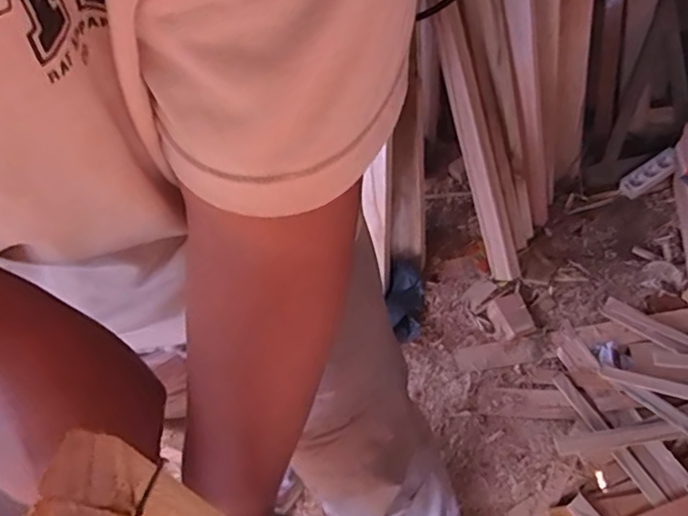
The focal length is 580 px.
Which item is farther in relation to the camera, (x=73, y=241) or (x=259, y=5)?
(x=73, y=241)

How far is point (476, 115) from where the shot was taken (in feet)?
4.241

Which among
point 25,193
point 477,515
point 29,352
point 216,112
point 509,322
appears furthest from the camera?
point 509,322

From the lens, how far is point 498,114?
130.7cm

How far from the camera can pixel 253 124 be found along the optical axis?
21.9 cm

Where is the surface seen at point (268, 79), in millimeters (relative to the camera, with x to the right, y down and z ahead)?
(-26, -63, 205)

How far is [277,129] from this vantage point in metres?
0.220

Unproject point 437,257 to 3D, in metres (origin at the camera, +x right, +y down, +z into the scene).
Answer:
(0.232, -0.003, 1.413)

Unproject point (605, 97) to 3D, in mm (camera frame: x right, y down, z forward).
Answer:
(692, -424, 1454)

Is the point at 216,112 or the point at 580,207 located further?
the point at 580,207

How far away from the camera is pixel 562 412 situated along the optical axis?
3.630ft

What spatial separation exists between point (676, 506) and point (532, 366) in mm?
352

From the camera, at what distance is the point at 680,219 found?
1.312 meters

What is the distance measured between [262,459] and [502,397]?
2.939ft

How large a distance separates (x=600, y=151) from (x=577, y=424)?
2.437ft

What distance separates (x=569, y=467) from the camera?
41.17 inches

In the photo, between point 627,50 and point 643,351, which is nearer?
point 643,351

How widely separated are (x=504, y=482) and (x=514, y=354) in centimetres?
26.3

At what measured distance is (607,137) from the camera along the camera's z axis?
4.831 ft

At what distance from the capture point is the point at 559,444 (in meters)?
1.068

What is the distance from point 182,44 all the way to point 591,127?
1.491 meters

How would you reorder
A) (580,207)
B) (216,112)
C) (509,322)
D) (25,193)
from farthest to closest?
(580,207) → (509,322) → (25,193) → (216,112)

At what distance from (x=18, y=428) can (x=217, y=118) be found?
0.224 meters
